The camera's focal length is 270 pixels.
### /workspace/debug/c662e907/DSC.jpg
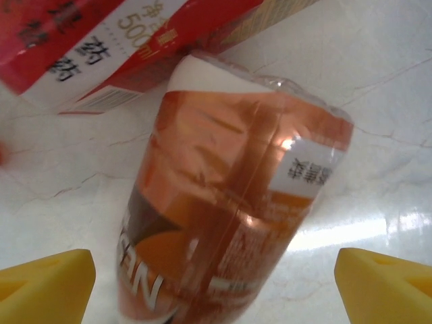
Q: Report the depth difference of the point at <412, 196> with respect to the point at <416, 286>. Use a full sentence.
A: Along the optical axis, the point at <412, 196> is offset behind the point at <416, 286> by 2.1 inches.
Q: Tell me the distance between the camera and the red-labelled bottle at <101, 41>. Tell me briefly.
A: The red-labelled bottle at <101, 41> sits 2.5 inches from the camera.
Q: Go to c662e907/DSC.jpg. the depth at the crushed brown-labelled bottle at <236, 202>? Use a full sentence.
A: The z-distance from the camera to the crushed brown-labelled bottle at <236, 202> is 2.5 inches.
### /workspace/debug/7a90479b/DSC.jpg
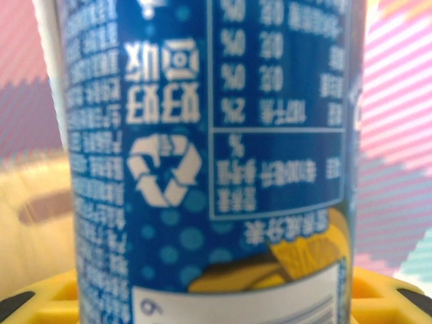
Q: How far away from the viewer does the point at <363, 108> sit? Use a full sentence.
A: In camera coordinates, the point at <363, 108> has a depth of 7.1 inches.
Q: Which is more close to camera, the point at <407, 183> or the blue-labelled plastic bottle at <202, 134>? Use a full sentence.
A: When the point at <407, 183> and the blue-labelled plastic bottle at <202, 134> are compared by distance to the camera, the closer is the blue-labelled plastic bottle at <202, 134>.
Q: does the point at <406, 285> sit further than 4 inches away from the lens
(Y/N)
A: N.
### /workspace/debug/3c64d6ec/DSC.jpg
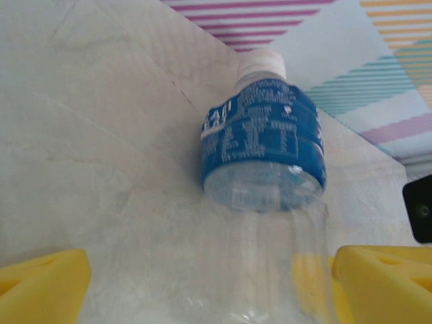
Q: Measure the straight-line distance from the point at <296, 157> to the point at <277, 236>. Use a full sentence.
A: The distance separating the point at <296, 157> and the point at <277, 236> is roughly 3.8 inches.
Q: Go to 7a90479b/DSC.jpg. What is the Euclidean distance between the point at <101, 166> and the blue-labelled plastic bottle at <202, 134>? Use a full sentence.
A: As the crow flies, the point at <101, 166> to the blue-labelled plastic bottle at <202, 134> is 0.8 inches.
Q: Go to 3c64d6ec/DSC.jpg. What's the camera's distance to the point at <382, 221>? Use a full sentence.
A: The distance from the camera to the point at <382, 221> is 14.1 inches.
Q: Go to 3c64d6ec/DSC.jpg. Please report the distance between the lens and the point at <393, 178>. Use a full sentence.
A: The z-distance from the camera to the point at <393, 178> is 17.5 inches.
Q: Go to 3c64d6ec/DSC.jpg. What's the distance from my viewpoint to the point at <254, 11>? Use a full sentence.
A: The point at <254, 11> has a depth from the camera of 6.9 inches.
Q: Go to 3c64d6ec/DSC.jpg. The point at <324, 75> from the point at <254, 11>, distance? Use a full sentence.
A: Measured point to point, the point at <324, 75> and the point at <254, 11> are 4.3 inches apart.
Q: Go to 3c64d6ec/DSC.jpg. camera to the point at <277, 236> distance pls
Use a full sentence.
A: Along the camera's viewing axis, the point at <277, 236> is 7.5 inches out.
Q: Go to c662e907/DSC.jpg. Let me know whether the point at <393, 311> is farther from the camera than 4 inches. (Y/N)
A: N.
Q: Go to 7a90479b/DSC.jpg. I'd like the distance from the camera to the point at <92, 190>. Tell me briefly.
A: The point at <92, 190> is at a depth of 2.1 inches.
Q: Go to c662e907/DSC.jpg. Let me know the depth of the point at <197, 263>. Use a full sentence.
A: Looking through the camera, the point at <197, 263> is about 2.8 inches away.
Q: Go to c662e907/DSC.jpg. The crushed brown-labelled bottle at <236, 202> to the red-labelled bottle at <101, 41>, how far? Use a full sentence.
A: The direct distance between the crushed brown-labelled bottle at <236, 202> and the red-labelled bottle at <101, 41> works out to 2.0 inches.
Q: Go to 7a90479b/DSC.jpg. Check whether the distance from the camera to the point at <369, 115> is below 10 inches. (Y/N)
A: Y.
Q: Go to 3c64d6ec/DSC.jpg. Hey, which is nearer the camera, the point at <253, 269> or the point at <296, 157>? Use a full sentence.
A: Out of the point at <253, 269> and the point at <296, 157>, closest to the camera is the point at <296, 157>.
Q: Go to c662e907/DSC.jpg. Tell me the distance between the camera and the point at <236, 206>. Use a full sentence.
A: From where the picture was taken, the point at <236, 206> is about 2.5 inches away.
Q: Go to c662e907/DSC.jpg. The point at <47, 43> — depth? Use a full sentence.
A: The estimated depth of the point at <47, 43> from the camera is 2.4 inches.
